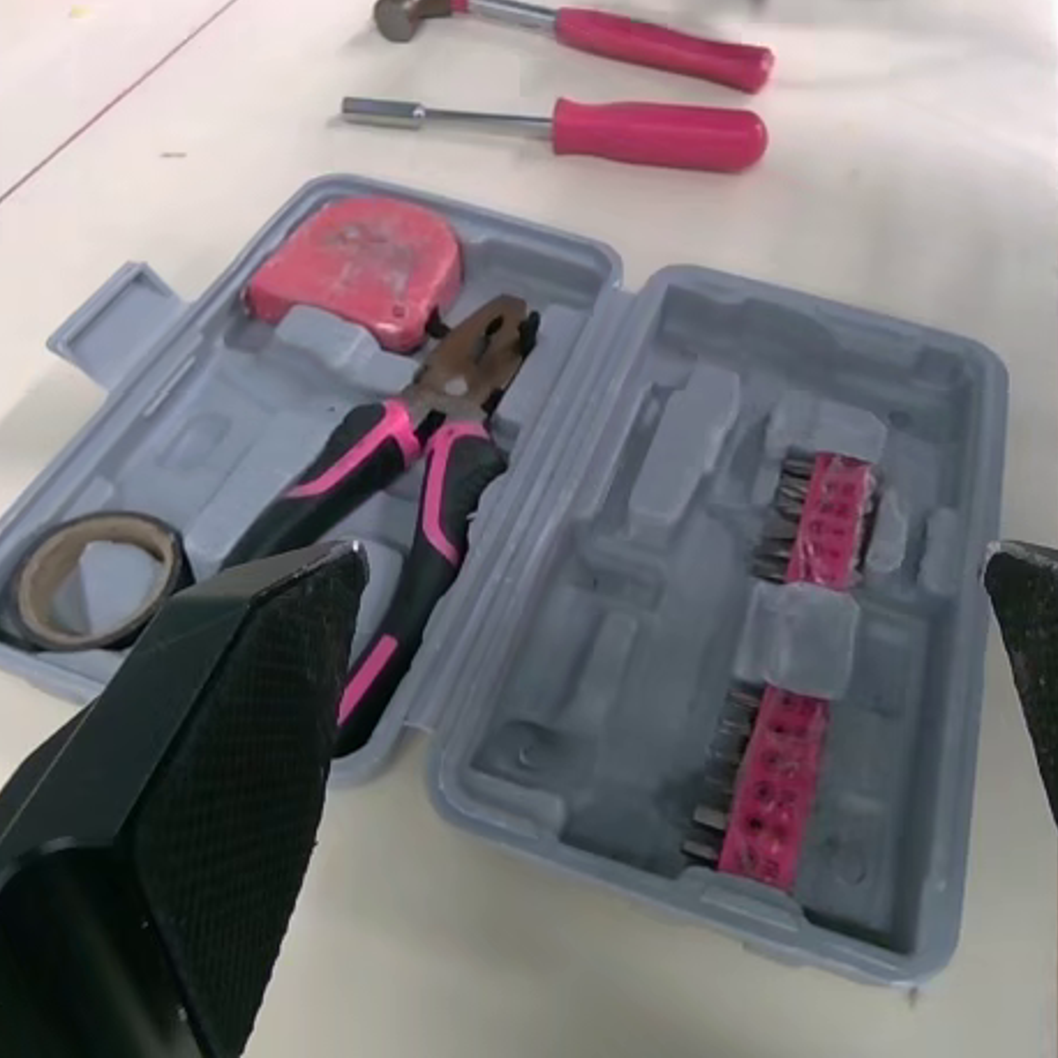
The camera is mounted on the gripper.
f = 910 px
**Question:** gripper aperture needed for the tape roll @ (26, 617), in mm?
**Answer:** 47

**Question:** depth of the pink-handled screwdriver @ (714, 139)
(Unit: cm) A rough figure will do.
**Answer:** 36

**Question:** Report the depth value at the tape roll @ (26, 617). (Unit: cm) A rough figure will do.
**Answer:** 22

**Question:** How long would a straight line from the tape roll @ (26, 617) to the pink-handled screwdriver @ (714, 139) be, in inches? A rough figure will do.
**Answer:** 11

